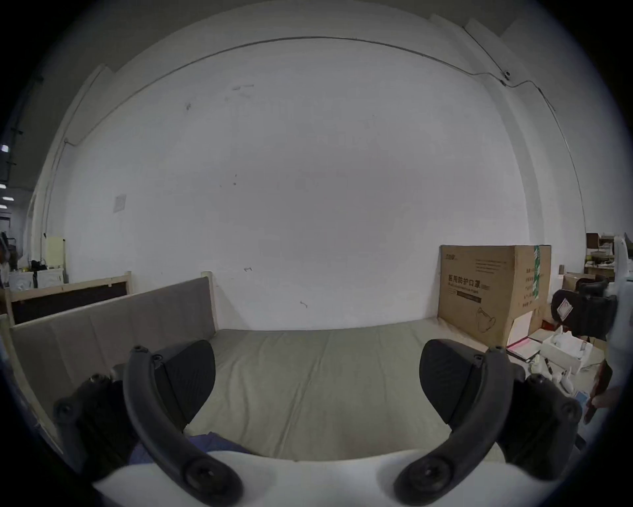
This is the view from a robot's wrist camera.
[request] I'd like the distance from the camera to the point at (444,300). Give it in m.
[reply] It's about 1.050 meters away.
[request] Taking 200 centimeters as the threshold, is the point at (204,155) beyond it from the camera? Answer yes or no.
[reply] No
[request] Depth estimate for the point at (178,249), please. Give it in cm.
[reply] Depth: 106.9 centimeters.
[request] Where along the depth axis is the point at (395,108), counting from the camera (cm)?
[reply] 106.2 centimeters or so.
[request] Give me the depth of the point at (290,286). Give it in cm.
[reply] Looks like 109.5 centimeters.
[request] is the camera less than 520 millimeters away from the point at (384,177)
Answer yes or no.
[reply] No
